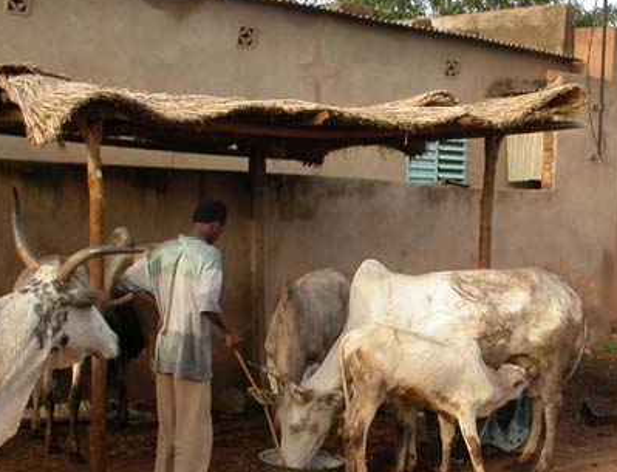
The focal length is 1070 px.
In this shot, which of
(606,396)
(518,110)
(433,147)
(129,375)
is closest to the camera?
(518,110)

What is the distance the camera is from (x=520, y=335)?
7945mm

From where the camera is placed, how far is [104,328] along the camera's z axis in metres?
6.08

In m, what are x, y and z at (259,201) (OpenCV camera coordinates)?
(-0.45, -0.31, 9.64)

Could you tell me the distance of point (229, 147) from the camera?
32.5 ft

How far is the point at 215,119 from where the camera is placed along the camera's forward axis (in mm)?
7086

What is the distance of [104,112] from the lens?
6.47 meters

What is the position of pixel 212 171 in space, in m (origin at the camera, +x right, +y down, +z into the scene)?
(-0.88, -0.60, 9.87)

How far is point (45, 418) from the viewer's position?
8.96m

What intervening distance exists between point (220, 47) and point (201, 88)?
49cm

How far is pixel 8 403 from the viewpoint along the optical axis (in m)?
5.59

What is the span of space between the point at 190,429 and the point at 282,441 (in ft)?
3.35

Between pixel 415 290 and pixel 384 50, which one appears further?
pixel 384 50

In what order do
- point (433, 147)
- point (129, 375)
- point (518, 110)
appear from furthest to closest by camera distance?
point (433, 147), point (129, 375), point (518, 110)

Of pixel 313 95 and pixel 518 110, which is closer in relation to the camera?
pixel 518 110

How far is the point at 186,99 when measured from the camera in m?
6.90

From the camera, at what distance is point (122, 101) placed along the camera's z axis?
20.6 feet

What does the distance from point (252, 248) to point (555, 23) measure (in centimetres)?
685

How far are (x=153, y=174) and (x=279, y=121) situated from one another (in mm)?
2264

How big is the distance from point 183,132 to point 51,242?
1.74 m

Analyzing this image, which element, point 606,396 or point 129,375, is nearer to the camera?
point 129,375

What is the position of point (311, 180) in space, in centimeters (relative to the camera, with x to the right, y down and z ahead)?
(3, -55, 1047)

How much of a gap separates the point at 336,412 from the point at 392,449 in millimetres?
1295
